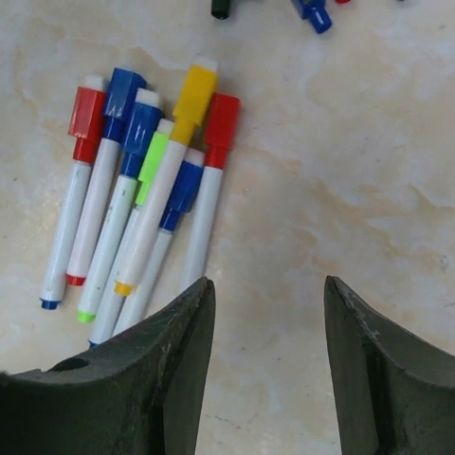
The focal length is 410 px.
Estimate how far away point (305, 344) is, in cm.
20.1
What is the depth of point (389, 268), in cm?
20.1
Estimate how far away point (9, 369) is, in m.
0.202
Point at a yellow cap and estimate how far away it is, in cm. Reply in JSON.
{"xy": [201, 78], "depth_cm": 18.1}
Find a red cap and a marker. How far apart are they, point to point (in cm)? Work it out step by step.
Red cap: at (223, 116), depth ~ 18.8 cm
Marker: at (86, 123), depth ~ 18.7 cm
Difference across the image ~ 6.3 cm
Depth difference = 18.8 - 18.7 = 0.1 cm
Straight-line distance = sqrt(difference across the image**2 + depth difference**2) = sqrt(6.3**2 + 0.1**2) = 6.3 cm
